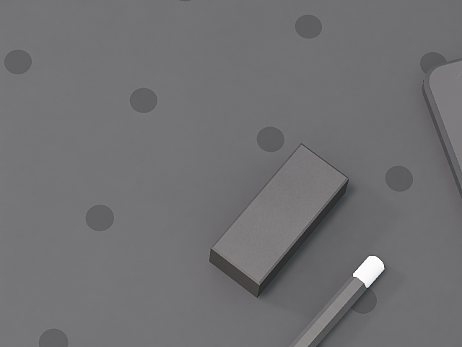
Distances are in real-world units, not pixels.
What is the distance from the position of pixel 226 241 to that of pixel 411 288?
0.08 meters

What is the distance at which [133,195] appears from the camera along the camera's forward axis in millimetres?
718

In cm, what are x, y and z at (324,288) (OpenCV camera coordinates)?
(3.7, 4.5, 70.6)

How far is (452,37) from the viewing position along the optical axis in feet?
2.47

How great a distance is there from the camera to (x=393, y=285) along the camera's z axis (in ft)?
2.32

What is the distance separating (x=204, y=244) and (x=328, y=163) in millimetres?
59

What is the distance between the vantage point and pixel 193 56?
2.441ft

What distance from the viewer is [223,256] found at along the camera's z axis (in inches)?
27.26

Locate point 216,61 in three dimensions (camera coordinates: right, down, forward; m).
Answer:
(-0.006, -0.046, 0.743)

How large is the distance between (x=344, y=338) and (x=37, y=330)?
12.0 cm

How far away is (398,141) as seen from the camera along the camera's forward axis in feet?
2.40

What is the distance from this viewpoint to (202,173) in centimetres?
72.3

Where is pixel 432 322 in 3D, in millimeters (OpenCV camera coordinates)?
(79, 59, 703)

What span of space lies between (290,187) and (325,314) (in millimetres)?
52

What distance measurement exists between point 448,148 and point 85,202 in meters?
0.15

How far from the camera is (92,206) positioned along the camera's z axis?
0.72 m

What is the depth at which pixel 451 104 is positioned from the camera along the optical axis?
731 millimetres

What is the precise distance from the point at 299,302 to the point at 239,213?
0.04m
